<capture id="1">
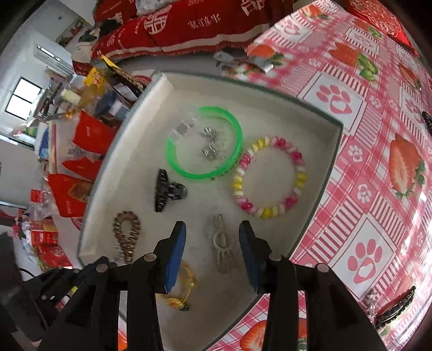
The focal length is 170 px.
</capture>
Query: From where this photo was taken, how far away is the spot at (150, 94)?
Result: approx. 173 mm
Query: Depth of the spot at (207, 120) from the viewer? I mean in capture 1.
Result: approx. 166 mm
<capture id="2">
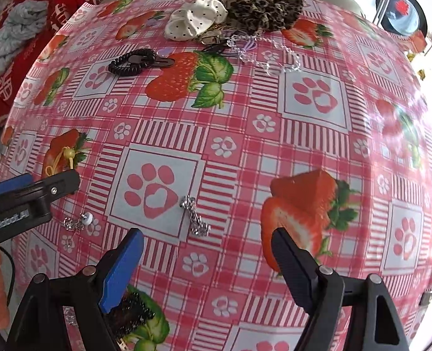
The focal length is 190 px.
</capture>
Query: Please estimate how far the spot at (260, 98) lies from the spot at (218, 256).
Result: approx. 138 mm
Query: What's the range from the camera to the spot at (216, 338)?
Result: approx. 113 mm
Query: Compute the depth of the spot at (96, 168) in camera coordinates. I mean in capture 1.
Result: approx. 335 mm
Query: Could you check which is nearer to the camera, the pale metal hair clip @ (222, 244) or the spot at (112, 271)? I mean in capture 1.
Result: the spot at (112, 271)
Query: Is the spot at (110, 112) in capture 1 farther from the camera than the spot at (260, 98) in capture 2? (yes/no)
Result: yes
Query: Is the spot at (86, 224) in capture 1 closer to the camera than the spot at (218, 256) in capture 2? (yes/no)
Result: no
